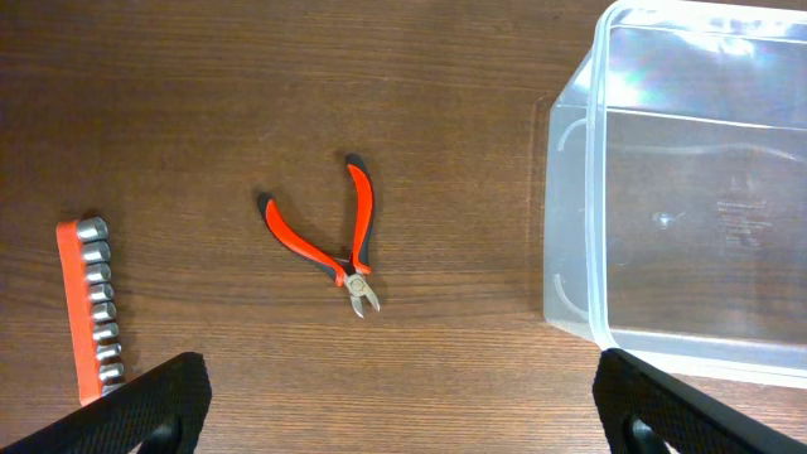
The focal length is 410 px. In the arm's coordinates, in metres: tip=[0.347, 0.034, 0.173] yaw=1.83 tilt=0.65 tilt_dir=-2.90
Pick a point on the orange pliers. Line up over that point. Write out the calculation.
Orange pliers: at (348, 270)
Going straight down, the gripper lands at: (399, 330)
Gap right in the picture ≈ -0.035 m
Gap up in the picture ≈ 0.039 m
Picture right, in the arm's axes = (cos(yaw), sin(yaw)) = (cos(1.83), sin(1.83)) = (-0.256, 0.967)
Picture up, in the arm's axes = (-sin(yaw), cos(yaw)) = (-0.967, -0.256)
Move = gap right × picture right + gap up × picture up = -0.035 × (-0.256, 0.967) + 0.039 × (-0.967, -0.256) = (-0.029, -0.044) m
New position = tip + move = (0.347, 0.034) + (-0.029, -0.044) = (0.318, -0.010) m
Distance to move = √((-0.029)² + (-0.044)²) = 0.053 m
Already lined up (within 0.02 m)? 0.053 ≥ 0.02, so no
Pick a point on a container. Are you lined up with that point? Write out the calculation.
Container: at (676, 220)
Going straight down, the gripper lands at: (399, 330)
Gap right in the picture ≈ 0.199 m
Gap up in the picture ≈ 0.078 m
Picture right, in the arm's axes = (cos(yaw), sin(yaw)) = (cos(1.83), sin(1.83)) = (-0.256, 0.967)
Picture up, in the arm's axes = (-sin(yaw), cos(yaw)) = (-0.967, -0.256)
Move = gap right × picture right + gap up × picture up = 0.199 × (-0.256, 0.967) + 0.078 × (-0.967, -0.256) = (-0.126, 0.172) m
New position = tip + move = (0.347, 0.034) + (-0.126, 0.172) = (0.221, 0.206) m
Distance to move = √((-0.126)² + 0.172²) = 0.213 m
Lined up (within 0.02 m)? 0.213 ≥ 0.02, so no
